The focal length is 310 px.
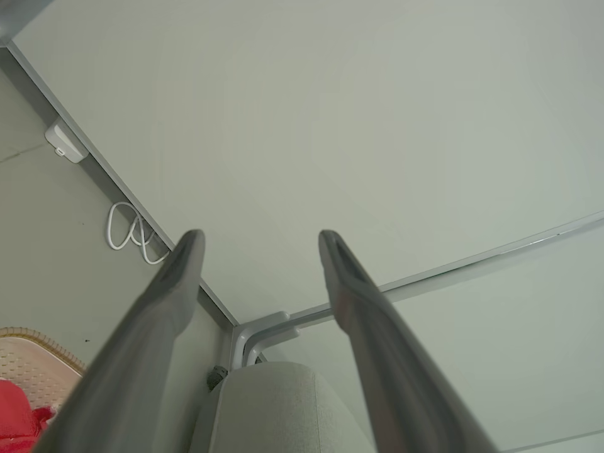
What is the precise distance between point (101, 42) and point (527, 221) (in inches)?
41.14

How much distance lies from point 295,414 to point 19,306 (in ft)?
1.756

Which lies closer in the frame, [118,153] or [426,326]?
[118,153]

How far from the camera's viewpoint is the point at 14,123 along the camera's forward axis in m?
0.562

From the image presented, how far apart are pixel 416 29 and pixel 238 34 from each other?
0.331 m

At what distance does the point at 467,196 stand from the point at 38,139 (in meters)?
0.989

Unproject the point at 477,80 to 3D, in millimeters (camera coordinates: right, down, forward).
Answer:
(347, -291, 627)

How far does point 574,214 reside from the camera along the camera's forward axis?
31.51 inches

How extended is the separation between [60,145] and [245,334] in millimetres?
734

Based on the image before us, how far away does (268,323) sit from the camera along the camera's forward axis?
984 mm

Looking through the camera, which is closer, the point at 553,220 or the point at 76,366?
the point at 76,366

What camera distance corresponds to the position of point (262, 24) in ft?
1.820

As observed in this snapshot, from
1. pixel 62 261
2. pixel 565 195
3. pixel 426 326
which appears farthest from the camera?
pixel 426 326

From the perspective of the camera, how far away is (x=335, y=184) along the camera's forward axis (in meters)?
0.736

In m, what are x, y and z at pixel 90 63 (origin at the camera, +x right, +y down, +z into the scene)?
(-0.426, -0.331, 0.567)

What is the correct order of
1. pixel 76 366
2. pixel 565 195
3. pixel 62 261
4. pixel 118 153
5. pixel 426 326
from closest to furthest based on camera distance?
pixel 76 366, pixel 62 261, pixel 118 153, pixel 565 195, pixel 426 326

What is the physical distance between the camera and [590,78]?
2.060 feet

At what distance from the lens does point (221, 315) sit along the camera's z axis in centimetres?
105.0

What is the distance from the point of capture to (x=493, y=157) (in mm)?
715

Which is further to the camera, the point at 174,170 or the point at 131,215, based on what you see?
the point at 131,215

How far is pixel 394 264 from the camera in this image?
872 mm

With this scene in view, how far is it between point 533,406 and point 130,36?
177.1cm

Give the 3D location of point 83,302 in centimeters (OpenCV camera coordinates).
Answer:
(-44.0, 15.5, 58.2)
